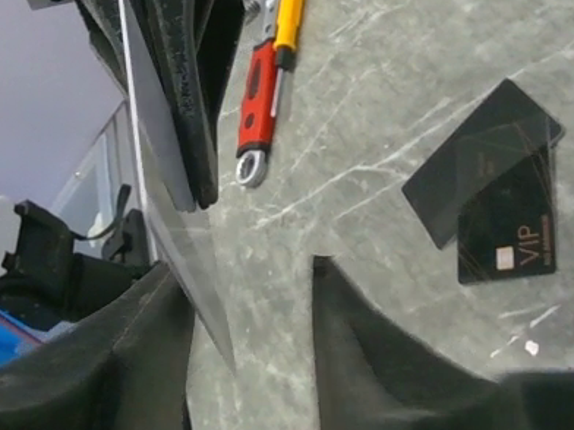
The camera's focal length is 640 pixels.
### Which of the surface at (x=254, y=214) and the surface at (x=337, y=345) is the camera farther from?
surface at (x=254, y=214)

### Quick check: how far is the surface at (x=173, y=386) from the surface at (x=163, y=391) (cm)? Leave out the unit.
1.2

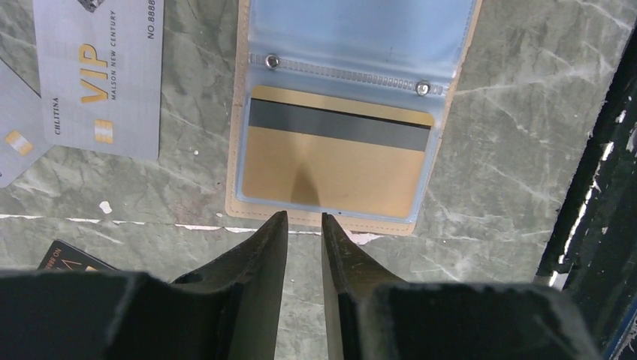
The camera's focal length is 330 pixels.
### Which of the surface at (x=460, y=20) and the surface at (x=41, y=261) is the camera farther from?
surface at (x=41, y=261)

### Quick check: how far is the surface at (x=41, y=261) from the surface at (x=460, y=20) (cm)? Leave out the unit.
25.4

